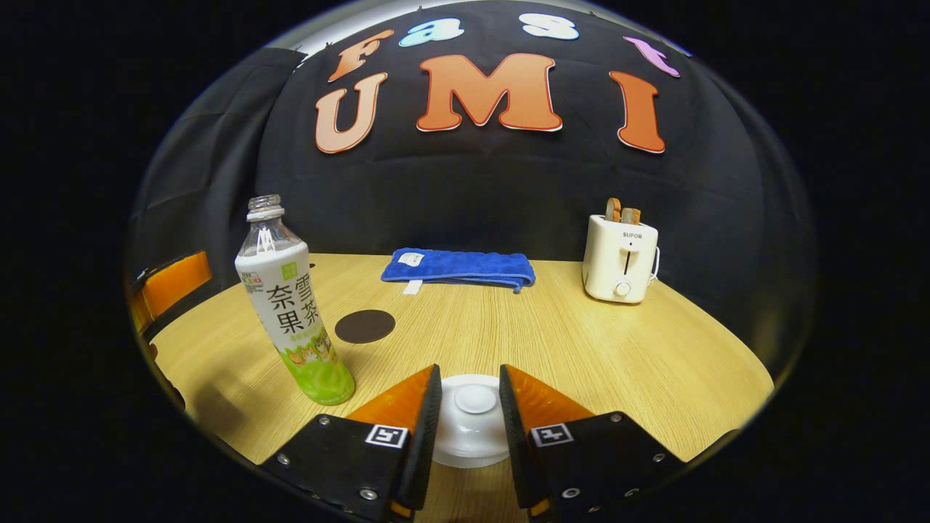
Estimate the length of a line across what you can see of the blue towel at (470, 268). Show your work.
Real span: about 34.4 cm
Edge pixels: (391, 261), (534, 275)
Span in pixels = sqrt((534 - 391)^2 + (275 - 261)^2) = 144 px
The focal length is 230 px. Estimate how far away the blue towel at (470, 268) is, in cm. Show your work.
Distance from the camera = focal length * real span / span in pixels = 230 * 34.4 / 144 = 54.9 cm
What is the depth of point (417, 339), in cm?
29.4
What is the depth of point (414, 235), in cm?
66.3
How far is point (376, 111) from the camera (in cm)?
49.6
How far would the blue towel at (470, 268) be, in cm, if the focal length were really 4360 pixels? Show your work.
Distance from the camera = focal length * real span / span in pixels = 4360 * 34.4 / 144 = 1041.6 cm
